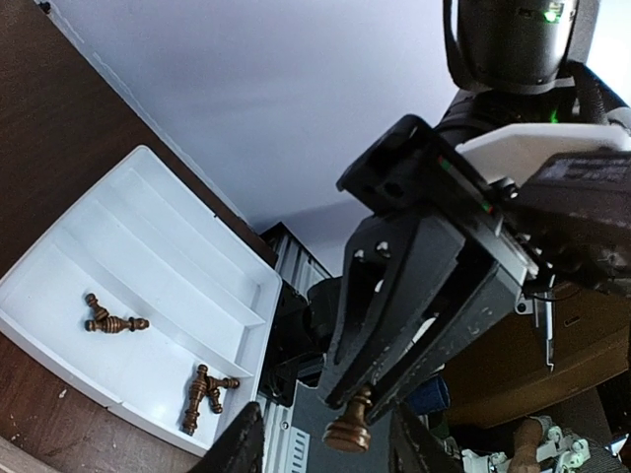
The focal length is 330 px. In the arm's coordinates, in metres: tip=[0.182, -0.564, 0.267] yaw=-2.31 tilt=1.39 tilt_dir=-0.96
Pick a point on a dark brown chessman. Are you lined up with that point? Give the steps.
Dark brown chessman: at (347, 434)
Going straight down, the gripper lands at: (95, 451)
Error right in the image ≈ 0.013 m
Error up in the image ≈ -0.002 m
Image right, in the arm's axes = (cos(yaw), sin(yaw)) = (cos(-2.31), sin(-2.31)) = (-0.674, -0.739)
Image up, in the arm's axes = (-sin(yaw), cos(yaw)) = (0.739, -0.674)
Move = error right * image right + error up * image up = 0.013 * (-0.674, -0.739) + (-0.002) * (0.739, -0.674) = (-0.010, -0.008) m
Target = tip + move = (0.182, -0.564) + (-0.010, -0.008) = (0.172, -0.572) m
Distance to move = sqrt((-0.010)^2 + (-0.008)^2) = 0.013 m
Lined up (within 0.02 m)? 0.013 < 0.02, so yes
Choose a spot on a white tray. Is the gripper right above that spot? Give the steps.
White tray: at (139, 243)
Going straight down, the gripper lands at: (95, 451)
Error right in the image ≈ -0.046 m, after correcting for the viewing angle (in raw pixels, the point is right of the landing spot)
Error up in the image ≈ 0.222 m
Image right, in the arm's axes = (cos(yaw), sin(yaw)) = (cos(-2.31), sin(-2.31)) = (-0.674, -0.739)
Image up, in the arm's axes = (-sin(yaw), cos(yaw)) = (0.739, -0.674)
Move = error right * image right + error up * image up = -0.046 * (-0.674, -0.739) + 0.222 * (0.739, -0.674) = (0.195, -0.116) m
Target = tip + move = (0.182, -0.564) + (0.195, -0.116) = (0.377, -0.680) m
Distance to move = sqrt(0.195^2 + (-0.116)^2) = 0.227 m
Lined up (within 0.02 m)? 0.227 >= 0.02, so no
